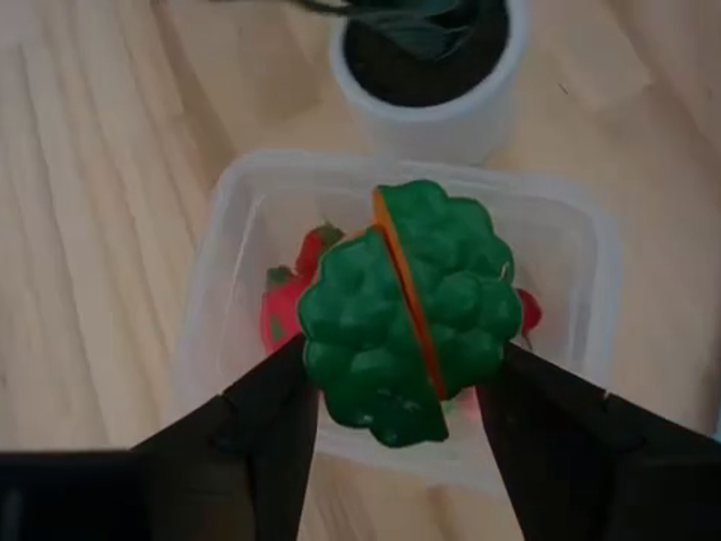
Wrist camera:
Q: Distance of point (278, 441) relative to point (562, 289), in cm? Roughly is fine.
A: 23 cm
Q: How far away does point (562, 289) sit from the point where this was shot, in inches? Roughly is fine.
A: 10 in
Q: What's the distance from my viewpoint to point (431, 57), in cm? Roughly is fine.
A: 23 cm
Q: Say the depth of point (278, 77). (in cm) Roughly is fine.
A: 33 cm
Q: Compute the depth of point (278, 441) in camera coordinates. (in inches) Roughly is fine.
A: 3 in
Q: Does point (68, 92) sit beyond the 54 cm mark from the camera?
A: no
